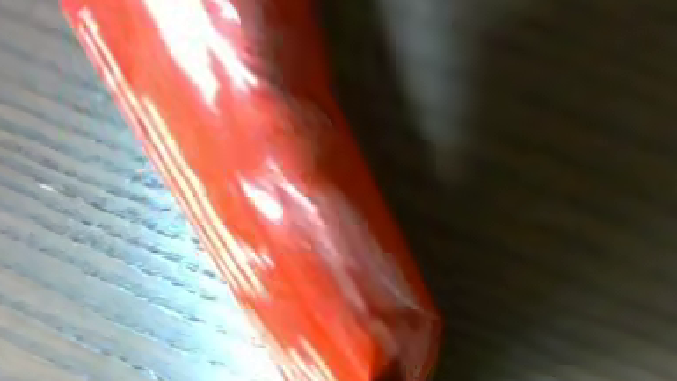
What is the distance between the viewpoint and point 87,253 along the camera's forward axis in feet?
0.337

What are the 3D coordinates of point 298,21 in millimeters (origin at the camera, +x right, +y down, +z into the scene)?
(-5, -21, 75)

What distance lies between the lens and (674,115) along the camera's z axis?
0.072 meters

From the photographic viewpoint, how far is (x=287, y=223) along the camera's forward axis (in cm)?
8.2

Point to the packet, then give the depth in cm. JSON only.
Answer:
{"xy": [240, 146], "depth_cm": 7.9}

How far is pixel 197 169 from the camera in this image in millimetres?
84

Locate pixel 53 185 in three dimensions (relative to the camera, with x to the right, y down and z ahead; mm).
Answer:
(-47, -1, 98)

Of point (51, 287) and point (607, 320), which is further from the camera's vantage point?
point (51, 287)

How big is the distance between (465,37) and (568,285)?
40 millimetres

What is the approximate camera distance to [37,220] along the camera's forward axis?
10.2 cm

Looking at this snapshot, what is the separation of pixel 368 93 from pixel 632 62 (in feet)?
0.114

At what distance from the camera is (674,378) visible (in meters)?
0.086

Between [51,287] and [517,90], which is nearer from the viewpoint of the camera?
[517,90]

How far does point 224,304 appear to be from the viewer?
0.100m

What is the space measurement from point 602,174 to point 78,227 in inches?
3.33

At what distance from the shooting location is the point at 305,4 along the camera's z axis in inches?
2.97

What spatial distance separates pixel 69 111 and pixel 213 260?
3.2cm
